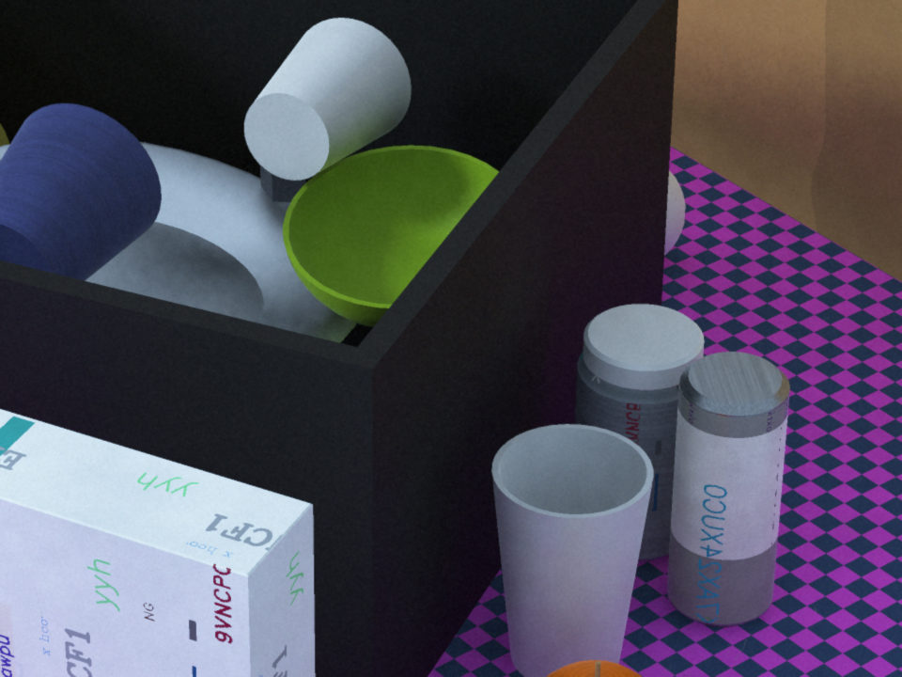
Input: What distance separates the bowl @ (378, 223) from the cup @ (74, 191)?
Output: Around 0.19 m.
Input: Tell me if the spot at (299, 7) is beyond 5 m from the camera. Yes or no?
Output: no
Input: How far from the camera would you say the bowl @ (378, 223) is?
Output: Around 1.78 m.
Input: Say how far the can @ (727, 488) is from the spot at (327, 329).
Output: Straight line: 0.24 m.
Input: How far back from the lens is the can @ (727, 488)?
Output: The can @ (727, 488) sits about 1.62 m away.
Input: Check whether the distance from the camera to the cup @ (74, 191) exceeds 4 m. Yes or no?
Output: no
